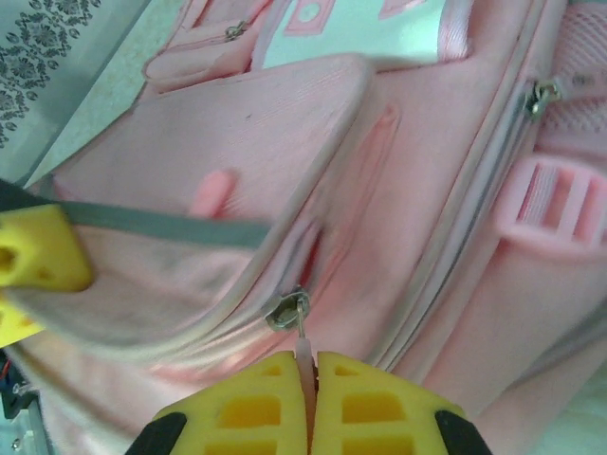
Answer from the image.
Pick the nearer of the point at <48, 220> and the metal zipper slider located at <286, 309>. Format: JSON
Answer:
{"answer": "metal zipper slider located at <286, 309>"}
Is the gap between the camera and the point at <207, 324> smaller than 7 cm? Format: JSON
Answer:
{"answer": false}
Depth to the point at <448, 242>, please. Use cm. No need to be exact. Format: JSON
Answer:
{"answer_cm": 12}
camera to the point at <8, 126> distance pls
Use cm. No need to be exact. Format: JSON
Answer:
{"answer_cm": 58}
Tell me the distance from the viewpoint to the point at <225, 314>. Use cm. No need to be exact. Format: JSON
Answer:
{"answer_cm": 10}
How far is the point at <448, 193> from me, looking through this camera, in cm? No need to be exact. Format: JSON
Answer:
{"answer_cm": 13}
